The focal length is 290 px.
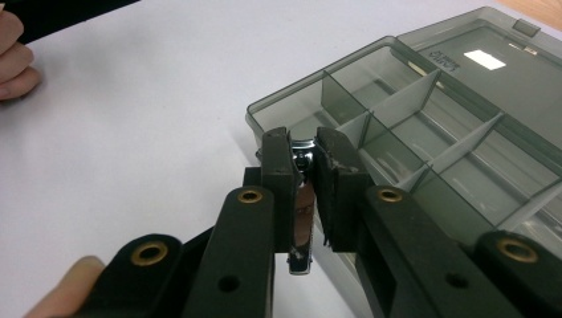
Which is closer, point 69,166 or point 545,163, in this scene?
point 545,163

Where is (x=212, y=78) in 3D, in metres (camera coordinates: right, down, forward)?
(-0.063, -0.075, 0.269)

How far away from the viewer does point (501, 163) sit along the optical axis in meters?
0.201

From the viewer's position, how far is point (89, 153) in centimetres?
23.2

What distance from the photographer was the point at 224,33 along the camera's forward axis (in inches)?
11.98

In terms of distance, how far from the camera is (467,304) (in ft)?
0.146

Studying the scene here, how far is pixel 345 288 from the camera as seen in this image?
168mm

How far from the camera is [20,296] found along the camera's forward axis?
178mm

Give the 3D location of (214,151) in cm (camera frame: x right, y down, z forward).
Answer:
(-5.2, -0.5, 22.4)

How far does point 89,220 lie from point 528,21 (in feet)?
1.334

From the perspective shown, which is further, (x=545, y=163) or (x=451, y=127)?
(x=451, y=127)

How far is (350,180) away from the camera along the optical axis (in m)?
0.075

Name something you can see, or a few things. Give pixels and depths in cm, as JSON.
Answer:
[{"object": "open grey compartment box", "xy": [424, 133], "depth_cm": 21.9}]

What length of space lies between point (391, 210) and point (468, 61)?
0.840ft

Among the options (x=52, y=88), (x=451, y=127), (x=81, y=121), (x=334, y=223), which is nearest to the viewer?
(x=334, y=223)

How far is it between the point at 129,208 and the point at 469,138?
228 mm

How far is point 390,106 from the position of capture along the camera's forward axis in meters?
0.196

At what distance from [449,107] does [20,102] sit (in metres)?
0.377
